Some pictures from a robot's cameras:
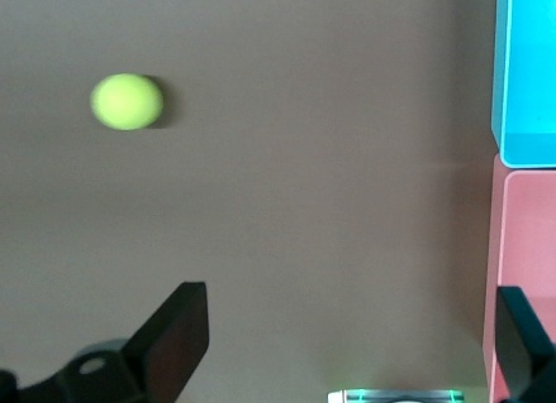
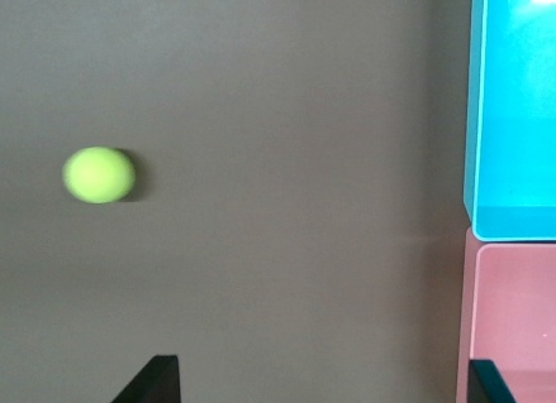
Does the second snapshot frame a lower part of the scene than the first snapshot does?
no
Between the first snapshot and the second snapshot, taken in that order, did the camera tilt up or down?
up
